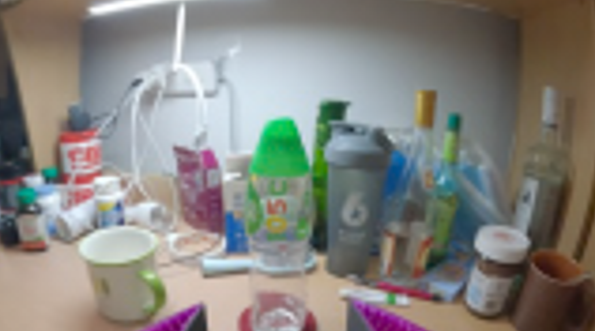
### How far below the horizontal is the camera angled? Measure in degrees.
14

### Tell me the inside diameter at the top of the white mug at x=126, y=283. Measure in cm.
9.2

